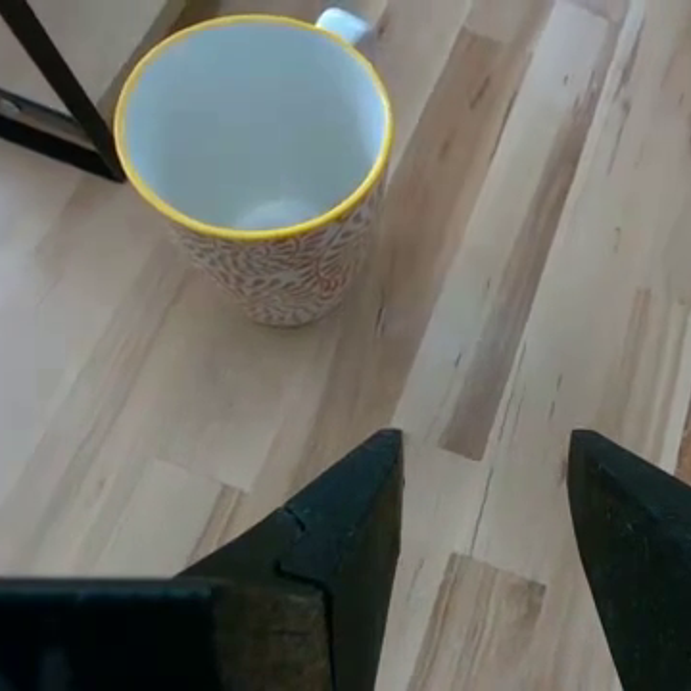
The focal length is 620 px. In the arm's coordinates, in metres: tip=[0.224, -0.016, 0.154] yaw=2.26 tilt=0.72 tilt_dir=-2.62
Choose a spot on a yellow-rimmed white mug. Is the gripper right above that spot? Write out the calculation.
Yellow-rimmed white mug: pixel (260, 164)
Where the gripper would land: (408, 533)
Error right in the picture: about -0.072 m
Error up in the picture: about 0.152 m
Picture right, in the arm's axes = (cos(yaw), sin(yaw)) = (cos(2.26), sin(2.26)) = (-0.636, 0.772)
Picture up, in the arm's axes = (-sin(yaw), cos(yaw)) = (-0.772, -0.636)
Move = error right * picture right + error up * picture up = -0.072 * (-0.636, 0.772) + 0.152 * (-0.772, -0.636) = (-0.072, -0.152) m
New position = tip + move = (0.224, -0.016) + (-0.072, -0.152) = (0.152, -0.168) m
Length of the move = sqrt((-0.072)^2 + (-0.152)^2) = 0.168 m
Lined up (within 0.02 m)? 0.168 >= 0.02, so no
